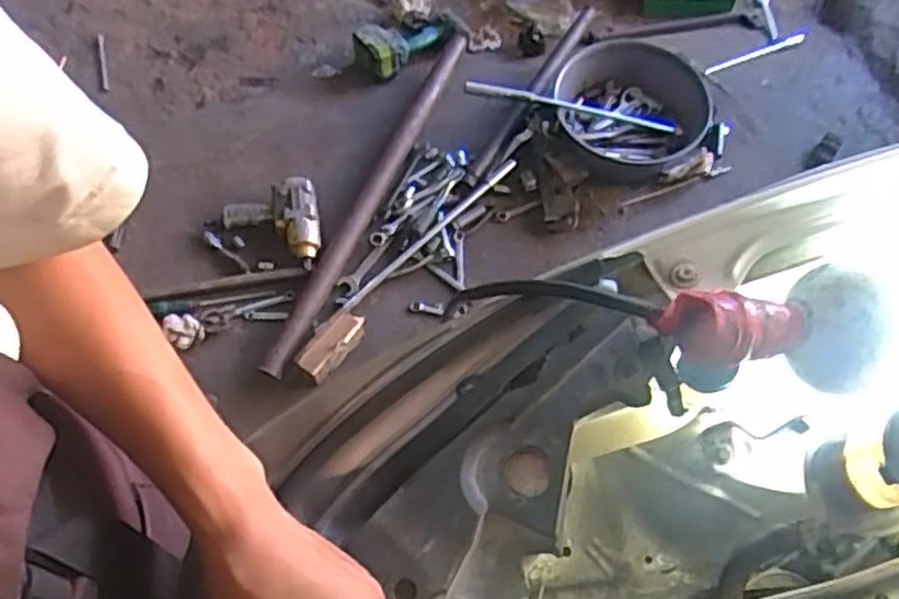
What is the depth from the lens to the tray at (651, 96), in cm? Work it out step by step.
Edges: (548, 93), (711, 93)
True span across the line of sight ~ 36.8 cm
Span in pixels = 711 - 548 = 163 px
Focal length ~ 750 px
Distance from the camera = focal length * true span / span in pixels = 750 * 36.8 / 163 = 169.3 cm
